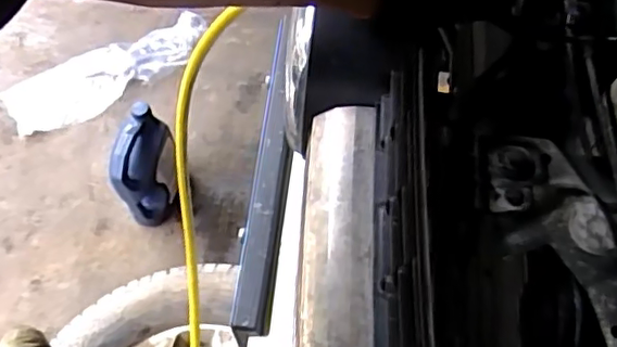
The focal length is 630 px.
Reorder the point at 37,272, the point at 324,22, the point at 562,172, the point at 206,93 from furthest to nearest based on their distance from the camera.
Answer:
the point at 206,93 > the point at 37,272 > the point at 324,22 > the point at 562,172

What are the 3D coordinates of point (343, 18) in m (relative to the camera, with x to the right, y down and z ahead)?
(0.024, -0.104, 0.420)

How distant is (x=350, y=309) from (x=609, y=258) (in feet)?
0.525

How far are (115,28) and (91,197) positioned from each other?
1.699 ft

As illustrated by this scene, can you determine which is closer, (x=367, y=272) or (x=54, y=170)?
(x=367, y=272)

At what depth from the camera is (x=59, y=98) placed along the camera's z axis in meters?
1.649

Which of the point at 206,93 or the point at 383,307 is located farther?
the point at 206,93

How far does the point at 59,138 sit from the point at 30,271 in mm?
341

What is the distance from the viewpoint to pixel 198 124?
1654 millimetres

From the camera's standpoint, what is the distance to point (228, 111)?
1.642 meters

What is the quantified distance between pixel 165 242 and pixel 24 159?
40.9 centimetres

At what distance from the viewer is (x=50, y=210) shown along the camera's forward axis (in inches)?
59.81

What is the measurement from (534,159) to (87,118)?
4.769 feet

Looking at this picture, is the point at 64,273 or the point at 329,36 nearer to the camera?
the point at 329,36

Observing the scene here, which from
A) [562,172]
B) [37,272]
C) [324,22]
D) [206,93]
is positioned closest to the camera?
[562,172]

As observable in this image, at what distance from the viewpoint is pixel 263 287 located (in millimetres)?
679

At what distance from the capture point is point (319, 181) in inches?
17.58

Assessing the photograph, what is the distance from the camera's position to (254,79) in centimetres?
173.7

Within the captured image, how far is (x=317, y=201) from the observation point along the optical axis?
44.1 centimetres

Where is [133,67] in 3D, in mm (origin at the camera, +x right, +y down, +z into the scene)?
(-455, -278, 1678)

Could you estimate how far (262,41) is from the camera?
172.0cm

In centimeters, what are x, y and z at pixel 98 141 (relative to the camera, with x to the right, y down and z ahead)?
(-52.3, -8.1, 162.4)

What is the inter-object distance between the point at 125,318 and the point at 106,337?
4.6cm
